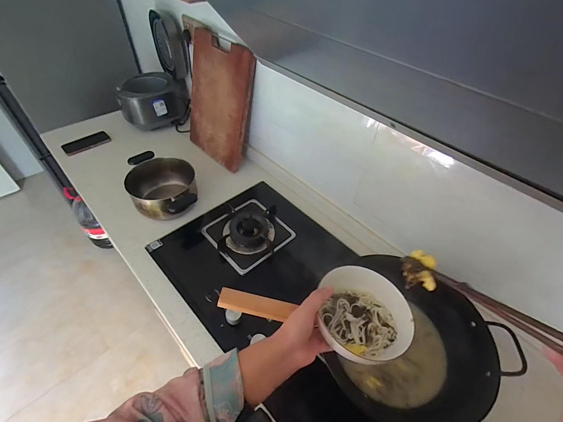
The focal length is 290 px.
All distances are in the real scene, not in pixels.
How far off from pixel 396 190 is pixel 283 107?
0.42 m

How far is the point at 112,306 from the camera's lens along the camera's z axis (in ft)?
5.34

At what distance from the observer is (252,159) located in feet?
3.46

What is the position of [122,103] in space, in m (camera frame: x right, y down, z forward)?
(-0.644, -0.433, 1.161)

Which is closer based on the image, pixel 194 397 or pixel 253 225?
pixel 194 397

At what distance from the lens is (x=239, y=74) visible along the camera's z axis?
35.42 inches

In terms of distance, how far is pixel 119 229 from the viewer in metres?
0.87

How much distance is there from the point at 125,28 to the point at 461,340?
1800mm

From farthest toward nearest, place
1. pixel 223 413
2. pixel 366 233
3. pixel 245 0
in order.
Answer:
pixel 366 233
pixel 245 0
pixel 223 413

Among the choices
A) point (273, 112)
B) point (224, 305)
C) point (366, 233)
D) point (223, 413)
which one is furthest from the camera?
point (273, 112)

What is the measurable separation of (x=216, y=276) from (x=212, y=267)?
0.03m

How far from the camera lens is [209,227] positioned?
875mm

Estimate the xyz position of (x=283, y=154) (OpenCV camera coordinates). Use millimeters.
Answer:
(6, -191, 982)

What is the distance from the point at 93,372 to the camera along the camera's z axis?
1.43 meters

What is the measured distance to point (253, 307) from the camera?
0.53 meters

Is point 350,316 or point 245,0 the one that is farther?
point 245,0

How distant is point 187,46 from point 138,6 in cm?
59.2

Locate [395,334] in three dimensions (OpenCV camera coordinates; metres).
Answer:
(0.178, 0.194, 0.450)

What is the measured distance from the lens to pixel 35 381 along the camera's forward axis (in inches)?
54.53

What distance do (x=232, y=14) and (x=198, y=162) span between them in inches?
20.80

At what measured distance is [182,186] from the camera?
1.00m

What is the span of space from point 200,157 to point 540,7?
1.08m

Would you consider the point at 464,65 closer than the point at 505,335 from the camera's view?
No
